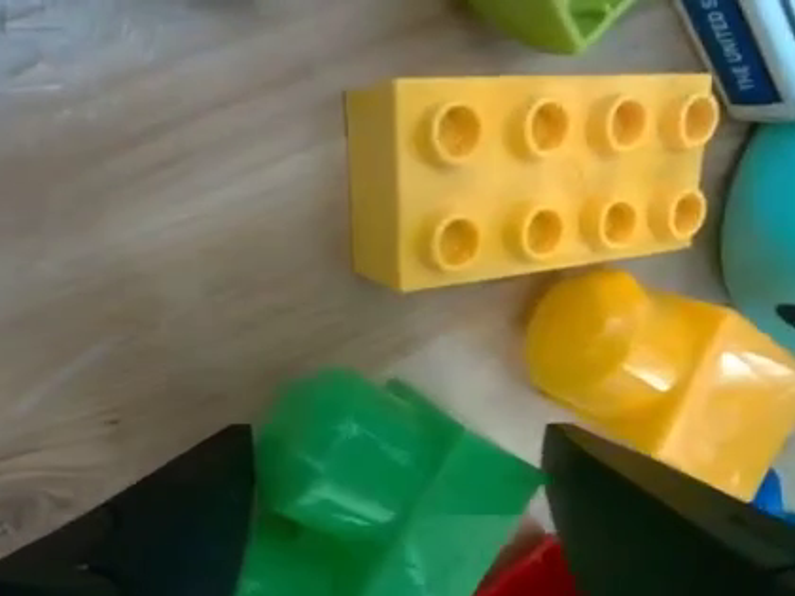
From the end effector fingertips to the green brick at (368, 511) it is 1.9cm.
